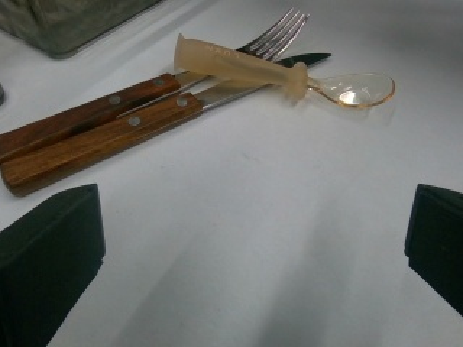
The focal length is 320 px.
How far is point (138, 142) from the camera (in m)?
0.156
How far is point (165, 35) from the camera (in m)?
0.221
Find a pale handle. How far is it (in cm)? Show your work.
Pixel: (206, 58)
Edges: (176, 52), (306, 82)
Size in pixels = √((306 - 176)² + (82 - 52)²) = 133 px
Physical size ≈ 7.6 cm
Depth = focal length · physical size / size in pixels = 320 · 7.6 / 133 = 18.3 cm
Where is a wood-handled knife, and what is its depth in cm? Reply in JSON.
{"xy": [36, 169], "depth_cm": 13.3}
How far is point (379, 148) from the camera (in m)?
0.173
